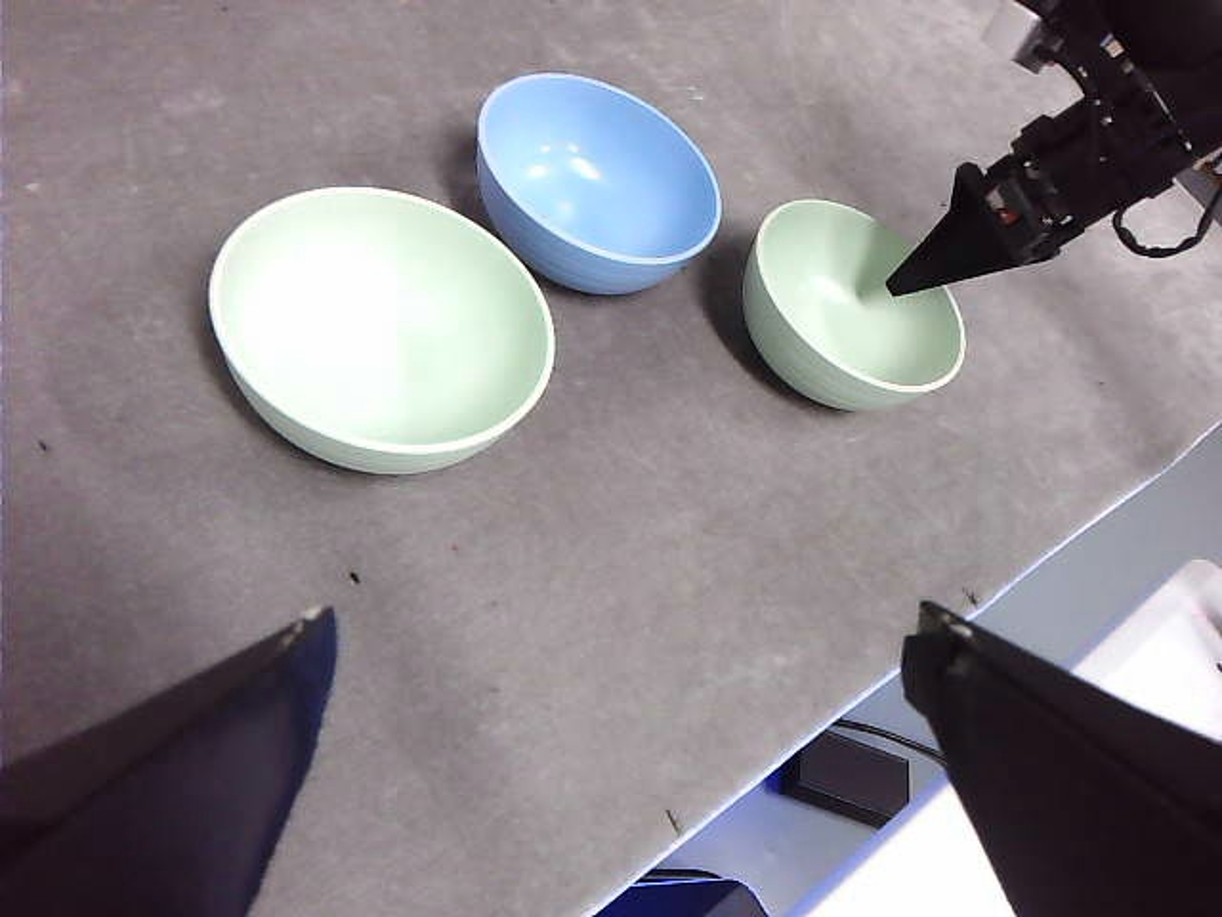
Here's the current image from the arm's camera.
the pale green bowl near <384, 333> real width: 13.5 cm.
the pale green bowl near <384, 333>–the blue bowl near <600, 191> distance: 17.8 cm.
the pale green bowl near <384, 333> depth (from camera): 40.6 cm.
